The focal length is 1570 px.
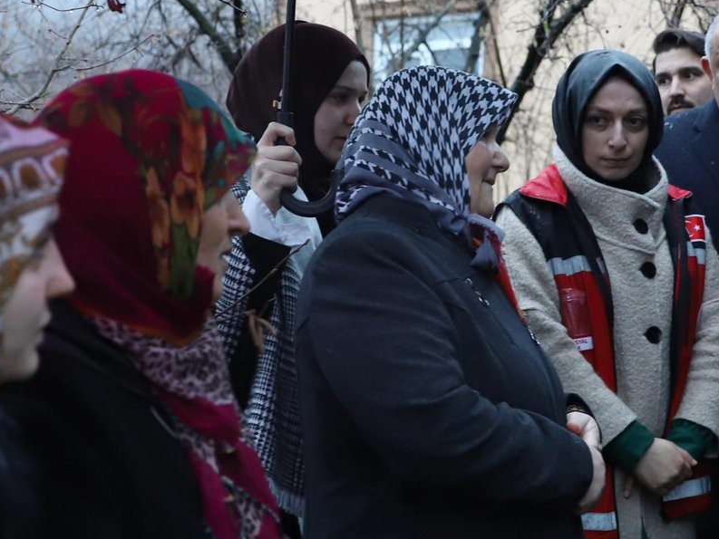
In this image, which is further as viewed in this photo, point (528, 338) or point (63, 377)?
point (528, 338)

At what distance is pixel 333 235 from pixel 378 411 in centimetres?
39

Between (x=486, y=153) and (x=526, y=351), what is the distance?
1.56 ft

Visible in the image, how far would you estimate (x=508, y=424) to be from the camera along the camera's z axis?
3.13 metres

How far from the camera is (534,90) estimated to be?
10.7 meters

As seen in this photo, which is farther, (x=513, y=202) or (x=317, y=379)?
(x=513, y=202)

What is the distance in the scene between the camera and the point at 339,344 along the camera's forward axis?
123 inches

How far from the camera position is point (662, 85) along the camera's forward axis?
668 centimetres

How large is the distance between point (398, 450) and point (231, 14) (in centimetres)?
601

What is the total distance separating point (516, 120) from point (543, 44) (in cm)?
248

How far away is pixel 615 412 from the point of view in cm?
415

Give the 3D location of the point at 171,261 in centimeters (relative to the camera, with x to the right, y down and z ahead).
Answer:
(-26, -1, 222)

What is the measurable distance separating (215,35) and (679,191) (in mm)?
3643

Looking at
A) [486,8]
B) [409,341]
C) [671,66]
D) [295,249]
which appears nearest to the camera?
[409,341]

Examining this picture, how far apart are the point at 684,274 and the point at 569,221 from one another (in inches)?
14.8

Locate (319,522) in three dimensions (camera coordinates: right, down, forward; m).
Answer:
(-0.08, 0.53, 3.28)

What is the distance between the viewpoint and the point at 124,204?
85.6 inches

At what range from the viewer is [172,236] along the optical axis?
2.23m

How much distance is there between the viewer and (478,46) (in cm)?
893

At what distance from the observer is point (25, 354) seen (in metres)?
1.78

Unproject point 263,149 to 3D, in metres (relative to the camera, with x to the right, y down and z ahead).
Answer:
(-0.25, -0.31, 4.12)

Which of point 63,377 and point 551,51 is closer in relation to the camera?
point 63,377

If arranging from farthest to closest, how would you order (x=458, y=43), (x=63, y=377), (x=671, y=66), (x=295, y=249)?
(x=458, y=43), (x=671, y=66), (x=295, y=249), (x=63, y=377)
